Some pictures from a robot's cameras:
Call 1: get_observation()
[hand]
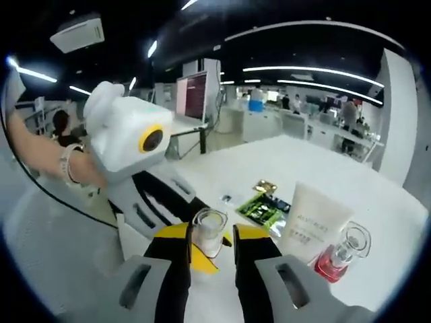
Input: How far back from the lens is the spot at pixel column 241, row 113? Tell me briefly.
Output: I'd say 323.2 centimeters.
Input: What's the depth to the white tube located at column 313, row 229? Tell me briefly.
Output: Maybe 9.1 centimeters.
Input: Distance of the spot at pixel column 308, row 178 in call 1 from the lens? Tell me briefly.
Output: Around 45.4 centimeters.
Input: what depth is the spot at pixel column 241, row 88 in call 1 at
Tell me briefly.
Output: 422.8 centimeters or so.
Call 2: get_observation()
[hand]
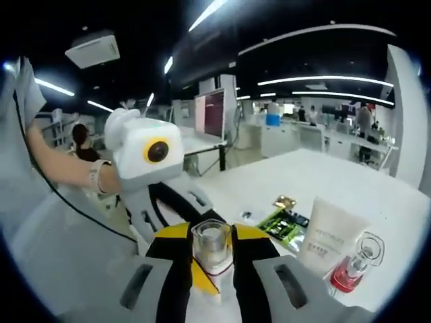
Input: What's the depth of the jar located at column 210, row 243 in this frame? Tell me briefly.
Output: 9.5 centimeters from the camera.
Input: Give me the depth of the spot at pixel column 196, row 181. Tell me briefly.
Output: That's 58.3 centimeters.
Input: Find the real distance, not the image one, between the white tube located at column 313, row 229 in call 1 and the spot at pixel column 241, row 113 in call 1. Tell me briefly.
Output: I'd say 342.2 centimeters.
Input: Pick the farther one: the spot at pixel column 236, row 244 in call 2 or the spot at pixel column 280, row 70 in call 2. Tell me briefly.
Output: It would be the spot at pixel column 280, row 70 in call 2.
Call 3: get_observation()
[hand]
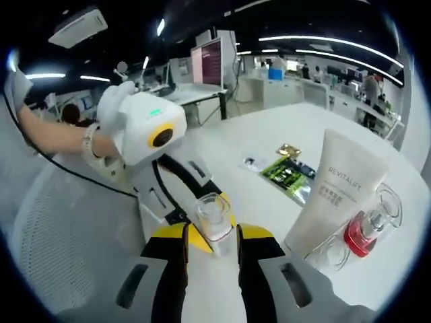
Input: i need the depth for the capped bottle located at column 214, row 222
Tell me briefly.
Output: The camera is 13.3 centimeters from the capped bottle located at column 214, row 222.
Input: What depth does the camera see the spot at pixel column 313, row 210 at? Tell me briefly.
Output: 10.0 centimeters from the camera.
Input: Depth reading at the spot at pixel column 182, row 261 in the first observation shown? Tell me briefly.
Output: Depth: 5.9 centimeters.
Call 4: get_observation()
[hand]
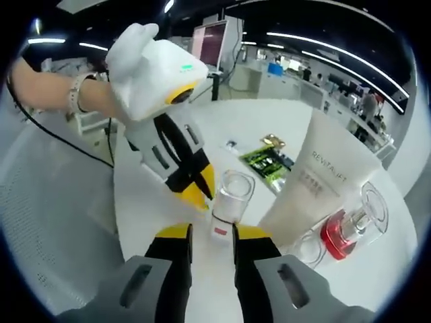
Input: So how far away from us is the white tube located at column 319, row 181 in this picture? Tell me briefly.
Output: 8.1 centimeters, roughly.
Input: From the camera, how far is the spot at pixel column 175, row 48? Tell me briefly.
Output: 8.1 centimeters, roughly.
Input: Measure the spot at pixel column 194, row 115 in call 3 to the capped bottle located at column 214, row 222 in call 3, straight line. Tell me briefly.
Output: Around 192.9 centimeters.
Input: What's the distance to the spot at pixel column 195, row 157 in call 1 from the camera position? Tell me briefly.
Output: About 63.2 centimeters from the camera.
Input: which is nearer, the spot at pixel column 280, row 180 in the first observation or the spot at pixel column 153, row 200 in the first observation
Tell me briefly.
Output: The spot at pixel column 153, row 200 in the first observation is closest.
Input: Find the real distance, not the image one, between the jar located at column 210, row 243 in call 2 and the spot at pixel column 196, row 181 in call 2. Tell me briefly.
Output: My estimate is 49.3 centimeters.
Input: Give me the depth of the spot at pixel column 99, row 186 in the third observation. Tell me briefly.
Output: Its depth is about 20.3 centimeters.
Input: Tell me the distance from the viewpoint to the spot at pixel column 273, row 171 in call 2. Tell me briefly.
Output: Close to 62.4 centimeters.
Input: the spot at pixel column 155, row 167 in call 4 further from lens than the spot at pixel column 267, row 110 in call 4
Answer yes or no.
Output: no
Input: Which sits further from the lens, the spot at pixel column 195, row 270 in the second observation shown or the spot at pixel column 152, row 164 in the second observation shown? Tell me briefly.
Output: I think the spot at pixel column 152, row 164 in the second observation shown.
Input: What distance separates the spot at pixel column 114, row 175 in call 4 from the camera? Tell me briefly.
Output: That's 25.2 centimeters.
